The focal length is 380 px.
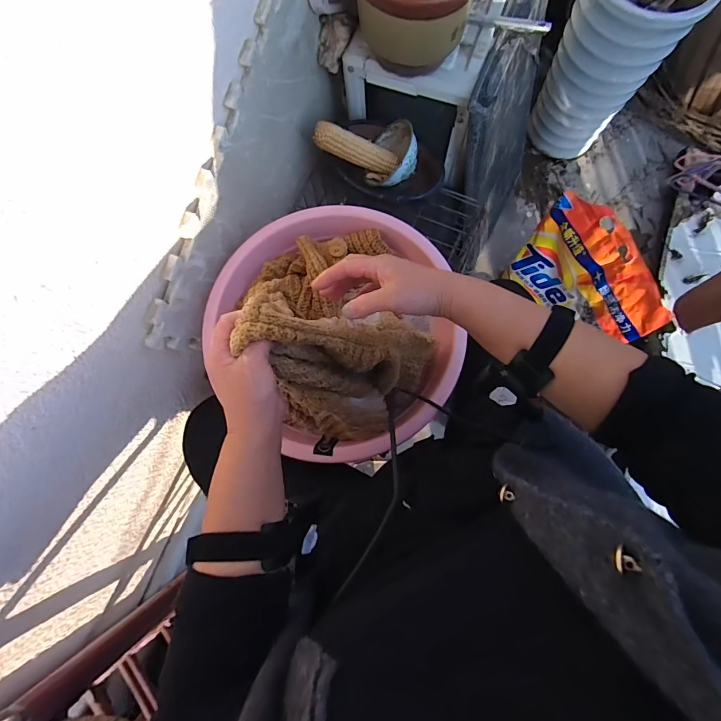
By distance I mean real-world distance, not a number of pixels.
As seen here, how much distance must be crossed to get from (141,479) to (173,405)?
0.13 meters

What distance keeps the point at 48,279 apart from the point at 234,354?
187 mm

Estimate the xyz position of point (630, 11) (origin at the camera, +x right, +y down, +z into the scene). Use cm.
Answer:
(56.9, -73.7, 72.0)

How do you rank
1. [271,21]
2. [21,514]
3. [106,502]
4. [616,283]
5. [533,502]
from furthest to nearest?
[616,283]
[106,502]
[271,21]
[21,514]
[533,502]

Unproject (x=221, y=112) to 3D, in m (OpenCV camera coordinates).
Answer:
(-0.179, -0.325, 0.482)

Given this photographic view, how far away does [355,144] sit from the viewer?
0.64 m

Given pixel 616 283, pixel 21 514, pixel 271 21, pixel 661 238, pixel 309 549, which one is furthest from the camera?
pixel 661 238

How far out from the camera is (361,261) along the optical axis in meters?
0.38

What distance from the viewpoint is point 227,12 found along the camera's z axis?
0.43m

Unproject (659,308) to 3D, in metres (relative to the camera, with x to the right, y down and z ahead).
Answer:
(0.536, -0.096, 0.648)

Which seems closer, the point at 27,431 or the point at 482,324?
the point at 482,324

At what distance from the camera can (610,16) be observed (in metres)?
0.75

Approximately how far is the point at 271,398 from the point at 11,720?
30.5 centimetres

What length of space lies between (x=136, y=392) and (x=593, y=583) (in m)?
0.55

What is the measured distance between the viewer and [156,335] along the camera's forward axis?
1.702 ft

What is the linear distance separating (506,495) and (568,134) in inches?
47.43

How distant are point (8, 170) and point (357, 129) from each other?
577mm

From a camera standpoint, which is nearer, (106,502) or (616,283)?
(106,502)

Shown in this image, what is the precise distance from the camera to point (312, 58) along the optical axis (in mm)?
615

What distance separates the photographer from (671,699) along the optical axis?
0.489ft

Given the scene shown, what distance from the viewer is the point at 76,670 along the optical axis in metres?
0.39

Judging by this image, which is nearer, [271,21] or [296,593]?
[296,593]

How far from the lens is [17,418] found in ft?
1.28
